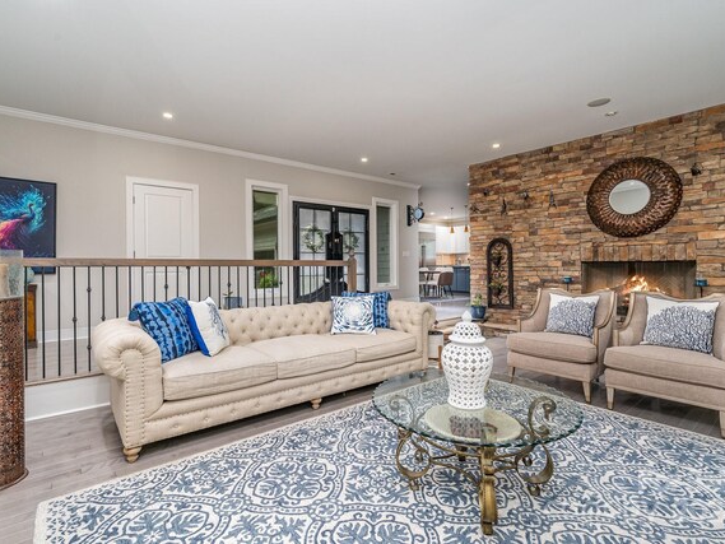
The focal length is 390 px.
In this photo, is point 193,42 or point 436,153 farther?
point 436,153

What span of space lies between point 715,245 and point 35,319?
7558 millimetres

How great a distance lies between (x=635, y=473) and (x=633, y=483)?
13 cm

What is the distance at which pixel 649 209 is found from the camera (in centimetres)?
479

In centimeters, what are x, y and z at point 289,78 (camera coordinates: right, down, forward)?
(-66, -177, 353)

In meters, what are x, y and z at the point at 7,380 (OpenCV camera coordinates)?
(-1.92, 0.58, 2.08)

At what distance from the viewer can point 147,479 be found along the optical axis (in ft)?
6.82

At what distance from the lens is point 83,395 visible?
3.09 meters

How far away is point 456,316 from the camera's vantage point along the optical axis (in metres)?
7.42

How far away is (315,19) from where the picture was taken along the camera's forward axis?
8.82 feet

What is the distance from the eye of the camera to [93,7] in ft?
8.31

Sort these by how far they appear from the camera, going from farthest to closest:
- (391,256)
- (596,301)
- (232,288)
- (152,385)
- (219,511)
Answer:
(391,256) → (232,288) → (596,301) → (152,385) → (219,511)

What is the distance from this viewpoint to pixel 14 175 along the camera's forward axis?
14.1ft

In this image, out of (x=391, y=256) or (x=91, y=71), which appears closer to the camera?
(x=91, y=71)

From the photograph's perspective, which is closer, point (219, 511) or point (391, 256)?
point (219, 511)

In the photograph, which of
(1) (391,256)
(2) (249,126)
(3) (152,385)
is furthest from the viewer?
(1) (391,256)

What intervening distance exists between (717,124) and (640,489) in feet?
14.5

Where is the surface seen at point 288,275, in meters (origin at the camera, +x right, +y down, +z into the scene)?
(-1.24, 0.06, 6.47)

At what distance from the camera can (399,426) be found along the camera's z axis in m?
1.85

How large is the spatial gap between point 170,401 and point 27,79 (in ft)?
11.1

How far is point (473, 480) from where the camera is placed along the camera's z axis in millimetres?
1809

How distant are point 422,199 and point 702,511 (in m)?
8.69

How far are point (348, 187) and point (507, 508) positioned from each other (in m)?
6.27
